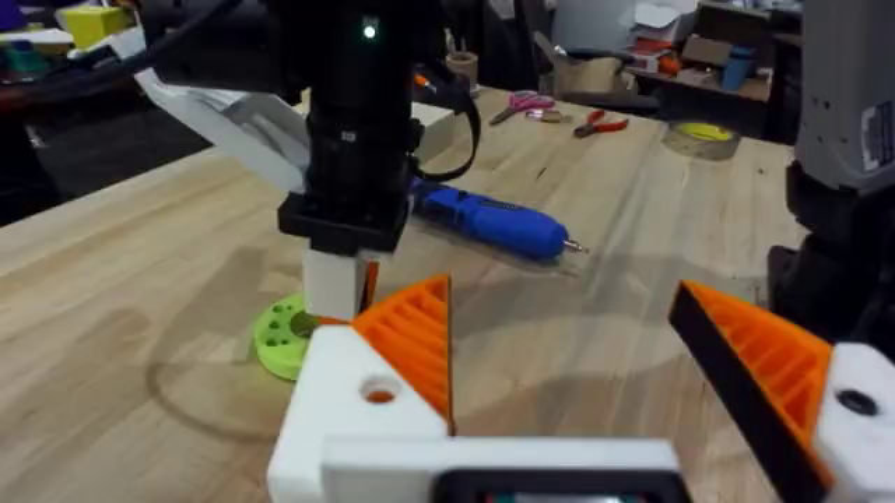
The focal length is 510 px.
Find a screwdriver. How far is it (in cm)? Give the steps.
Location: (508, 225)
Edge pixels: (491, 243), (505, 202)
Size in pixels = √((505 - 491)² + (243 - 202)²) = 43 px
Actual size ≈ 4.4 cm
Distance = focal length · actual size / size in pixels = 510 · 4.4 / 43 = 52.2 cm
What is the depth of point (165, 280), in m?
0.457
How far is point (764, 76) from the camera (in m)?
2.041
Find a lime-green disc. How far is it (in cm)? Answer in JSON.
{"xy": [284, 327], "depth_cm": 38.4}
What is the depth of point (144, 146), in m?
2.867
